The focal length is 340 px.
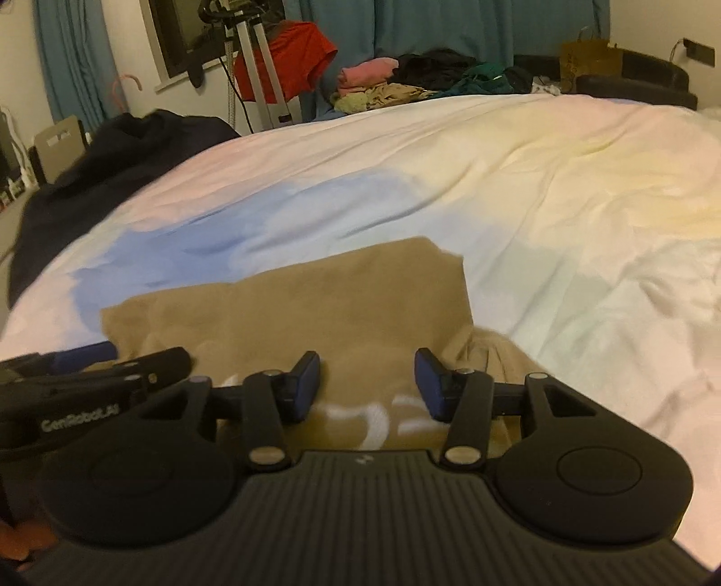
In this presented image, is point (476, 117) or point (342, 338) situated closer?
point (342, 338)

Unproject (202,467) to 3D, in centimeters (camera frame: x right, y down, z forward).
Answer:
(-3.0, 3.4, 4.9)

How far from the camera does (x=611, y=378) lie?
135mm

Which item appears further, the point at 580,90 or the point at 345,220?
the point at 580,90

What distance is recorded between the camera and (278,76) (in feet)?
3.295

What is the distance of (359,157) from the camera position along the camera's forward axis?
0.351 meters

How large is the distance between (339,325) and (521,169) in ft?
0.823

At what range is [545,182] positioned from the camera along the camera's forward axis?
0.897ft

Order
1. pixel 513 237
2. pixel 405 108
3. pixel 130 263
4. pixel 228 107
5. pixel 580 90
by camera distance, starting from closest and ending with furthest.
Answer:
pixel 513 237, pixel 130 263, pixel 405 108, pixel 580 90, pixel 228 107

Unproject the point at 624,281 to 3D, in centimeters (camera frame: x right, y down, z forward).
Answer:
(17.4, 0.0, 17.6)

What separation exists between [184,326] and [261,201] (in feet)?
0.582

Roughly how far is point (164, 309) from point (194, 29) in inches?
71.21

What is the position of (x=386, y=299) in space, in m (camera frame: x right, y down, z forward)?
(0.010, 0.009, 0.159)

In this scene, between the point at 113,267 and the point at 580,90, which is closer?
the point at 113,267

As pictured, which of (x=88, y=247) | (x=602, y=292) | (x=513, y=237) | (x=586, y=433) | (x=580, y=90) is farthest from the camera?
(x=580, y=90)

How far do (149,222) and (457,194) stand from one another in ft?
1.182

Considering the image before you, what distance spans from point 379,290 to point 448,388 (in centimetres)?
7.5

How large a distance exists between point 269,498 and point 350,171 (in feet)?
1.051

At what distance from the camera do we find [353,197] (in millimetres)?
281

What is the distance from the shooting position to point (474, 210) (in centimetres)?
25.6

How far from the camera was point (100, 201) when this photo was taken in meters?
0.398

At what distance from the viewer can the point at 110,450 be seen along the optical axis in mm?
47

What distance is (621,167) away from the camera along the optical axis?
0.279 meters
